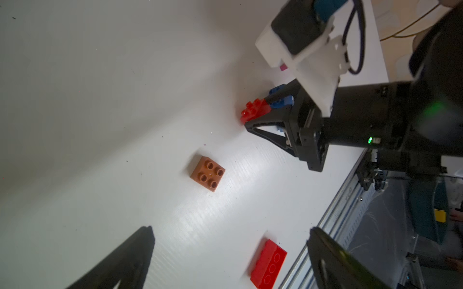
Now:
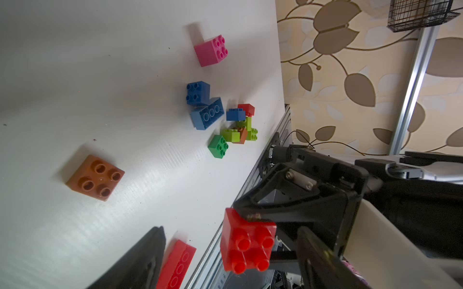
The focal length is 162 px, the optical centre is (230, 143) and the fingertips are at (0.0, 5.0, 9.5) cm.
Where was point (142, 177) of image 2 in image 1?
[236, 175]
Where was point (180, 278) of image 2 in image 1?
[273, 277]
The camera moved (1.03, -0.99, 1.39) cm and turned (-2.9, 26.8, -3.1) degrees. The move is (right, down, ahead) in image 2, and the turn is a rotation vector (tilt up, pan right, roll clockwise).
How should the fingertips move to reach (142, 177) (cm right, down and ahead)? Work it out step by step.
Same point in image 1: (236, 175)
Lens distortion: small, but non-square pixels can throw off triangulation
Estimated depth ~ 20.9 cm
Right of the camera ~ -11.5 cm
Down from the camera ~ 4.0 cm
Offset = (right, down, depth) - fingertips = (-11.5, 4.0, 20.9) - (0.0, 5.0, 9.5) = (-11.5, -1.0, 11.4) cm
Between the fingers? no
